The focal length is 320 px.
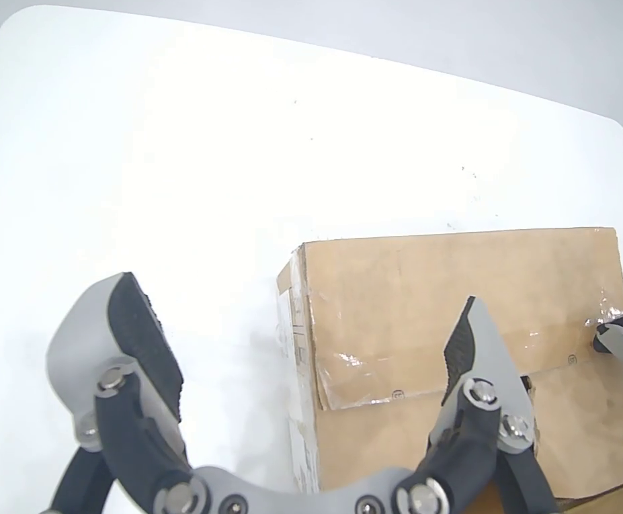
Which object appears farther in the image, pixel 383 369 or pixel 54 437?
pixel 54 437

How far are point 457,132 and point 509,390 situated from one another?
1.570 ft

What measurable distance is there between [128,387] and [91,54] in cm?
46.9

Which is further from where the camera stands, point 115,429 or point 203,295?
point 203,295

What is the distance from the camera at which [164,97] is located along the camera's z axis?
1.287 feet

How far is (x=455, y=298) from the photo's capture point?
247 millimetres

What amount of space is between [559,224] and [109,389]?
0.612m

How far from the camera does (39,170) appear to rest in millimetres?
344

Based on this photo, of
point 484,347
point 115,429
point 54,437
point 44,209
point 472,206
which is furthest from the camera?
point 472,206

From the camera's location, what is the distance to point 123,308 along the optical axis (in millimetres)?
90

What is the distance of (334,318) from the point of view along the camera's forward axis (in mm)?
222

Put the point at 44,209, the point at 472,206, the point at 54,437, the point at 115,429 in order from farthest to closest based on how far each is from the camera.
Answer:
the point at 472,206 > the point at 44,209 > the point at 54,437 > the point at 115,429

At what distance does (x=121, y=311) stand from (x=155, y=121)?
1.205 feet

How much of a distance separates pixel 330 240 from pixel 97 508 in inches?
7.50

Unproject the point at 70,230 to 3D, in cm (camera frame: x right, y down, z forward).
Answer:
(-26.3, -3.0, 34.0)

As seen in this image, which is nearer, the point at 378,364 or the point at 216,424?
the point at 378,364

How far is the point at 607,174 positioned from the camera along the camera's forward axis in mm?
544

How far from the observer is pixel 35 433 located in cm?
29.4

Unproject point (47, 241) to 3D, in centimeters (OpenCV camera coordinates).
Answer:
(-28.5, -1.8, 33.2)

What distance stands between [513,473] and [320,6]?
153.6 centimetres

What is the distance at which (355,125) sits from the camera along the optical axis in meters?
0.446

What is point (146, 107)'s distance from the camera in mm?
385

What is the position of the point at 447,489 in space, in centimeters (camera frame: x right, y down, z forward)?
(2.6, 4.5, 5.8)
